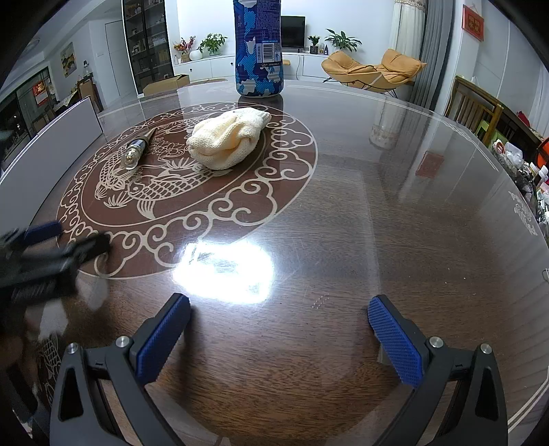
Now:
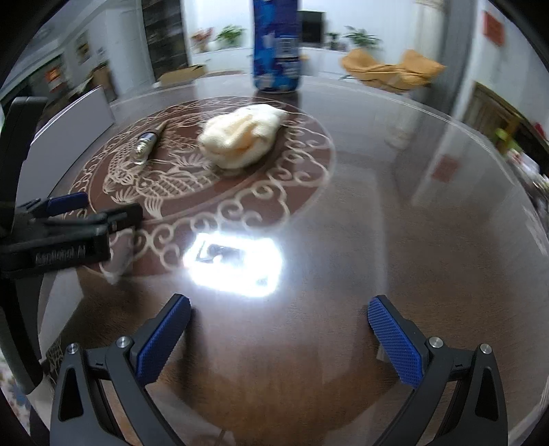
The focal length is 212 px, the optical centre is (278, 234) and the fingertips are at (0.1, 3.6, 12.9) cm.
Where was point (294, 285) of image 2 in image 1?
[288, 280]
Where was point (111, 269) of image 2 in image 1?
[107, 270]
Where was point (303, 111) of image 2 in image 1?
[286, 113]
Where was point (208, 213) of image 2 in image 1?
[200, 212]
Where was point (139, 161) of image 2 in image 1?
[130, 167]
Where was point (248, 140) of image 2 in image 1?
[235, 141]
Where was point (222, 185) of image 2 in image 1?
[211, 185]
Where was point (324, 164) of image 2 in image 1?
[309, 161]
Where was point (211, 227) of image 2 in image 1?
[203, 224]
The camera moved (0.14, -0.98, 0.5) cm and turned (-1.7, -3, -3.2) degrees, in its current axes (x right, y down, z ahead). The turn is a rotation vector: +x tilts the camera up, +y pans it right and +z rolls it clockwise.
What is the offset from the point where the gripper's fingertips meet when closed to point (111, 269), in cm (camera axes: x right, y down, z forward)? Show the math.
Same point in image 1: (107, 270)
Lens distortion: too large to triangulate
Depth by eye ≈ 12.9 cm
Right of the camera ≈ -13.4 cm
Down from the camera ≈ 2.8 cm
Offset = (right, down, depth) − fingertips = (-13.4, 2.8, 12.9) − (0.1, 3.6, 12.9) = (-13.5, -0.8, 0.0) cm
Between the fingers? no
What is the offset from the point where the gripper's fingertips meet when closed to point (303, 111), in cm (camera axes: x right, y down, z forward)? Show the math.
Same point in image 1: (286, 113)
Lens distortion: too large to triangulate
Depth by eye ≈ 27.4 cm
Right of the camera ≈ 3.7 cm
Down from the camera ≈ -18.2 cm
Offset = (right, down, depth) − fingertips = (3.7, -18.2, 27.4) − (0.1, 3.6, 12.9) = (3.6, -21.8, 14.5) cm
Between the fingers? no
